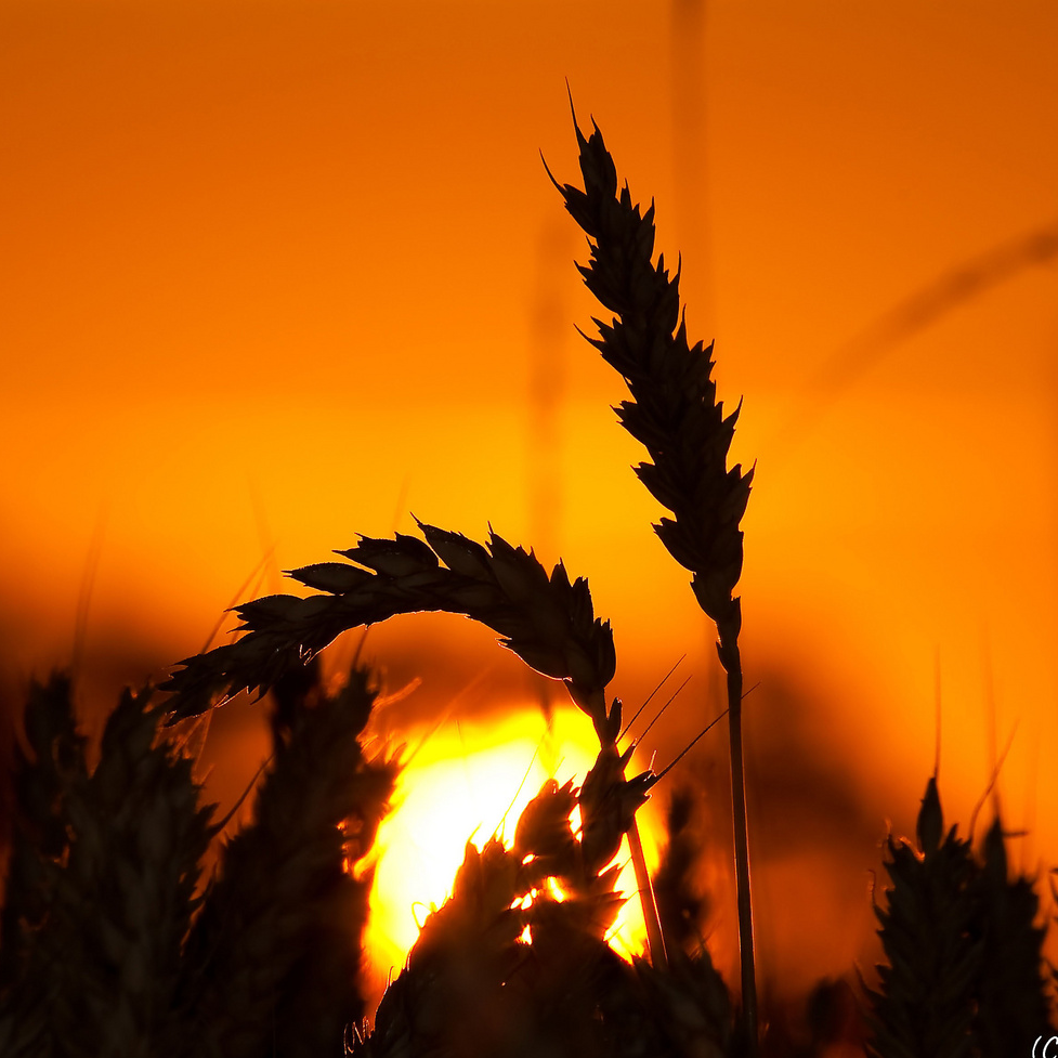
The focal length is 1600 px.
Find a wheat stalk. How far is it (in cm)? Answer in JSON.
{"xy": [675, 451], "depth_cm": 29.6}
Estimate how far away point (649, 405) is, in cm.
29.8
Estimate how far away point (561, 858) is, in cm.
26.8
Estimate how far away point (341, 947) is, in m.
0.358
